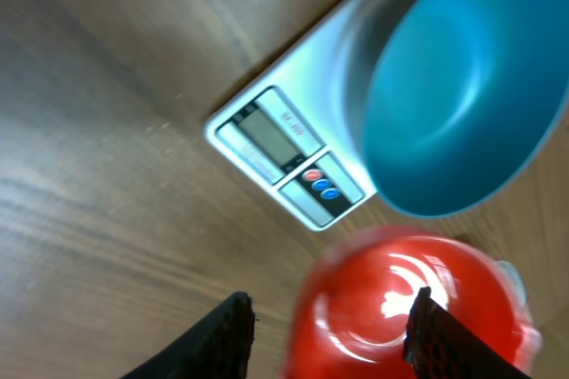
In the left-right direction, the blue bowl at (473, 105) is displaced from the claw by 11.5 centimetres to the right.
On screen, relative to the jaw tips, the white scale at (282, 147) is higher.
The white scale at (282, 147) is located 18.7 centimetres from the end effector's fingertips.
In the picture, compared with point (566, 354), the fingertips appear higher.
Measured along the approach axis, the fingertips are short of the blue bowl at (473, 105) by 21.7 centimetres.
